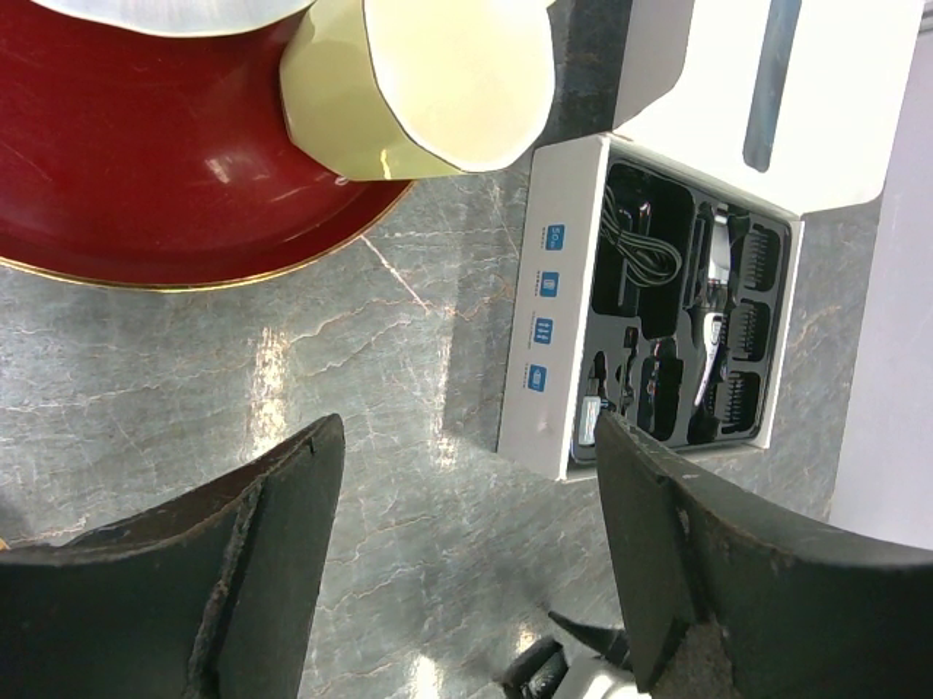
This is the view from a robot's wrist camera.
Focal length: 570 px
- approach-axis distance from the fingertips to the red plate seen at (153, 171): 0.132 m
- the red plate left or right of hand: Left
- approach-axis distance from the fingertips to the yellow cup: 0.102 m
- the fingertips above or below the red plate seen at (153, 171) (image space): Below
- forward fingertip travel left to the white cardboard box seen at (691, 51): 0.206 m
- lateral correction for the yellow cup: Left
